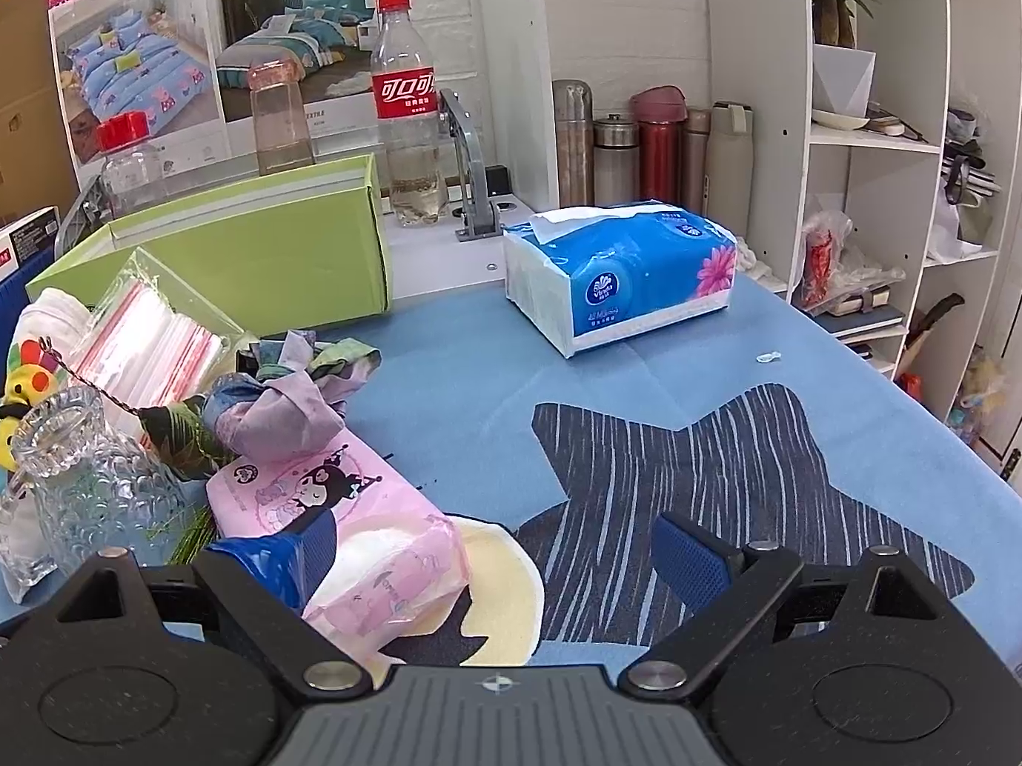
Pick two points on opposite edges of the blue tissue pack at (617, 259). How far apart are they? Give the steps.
Real size ≈ 8.2 cm
Edges: (601, 208), (641, 332)
Size in the image = √((641 - 601)² + (332 - 208)²) = 130 px
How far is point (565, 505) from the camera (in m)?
0.23
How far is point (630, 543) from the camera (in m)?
0.21
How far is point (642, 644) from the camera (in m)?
0.17
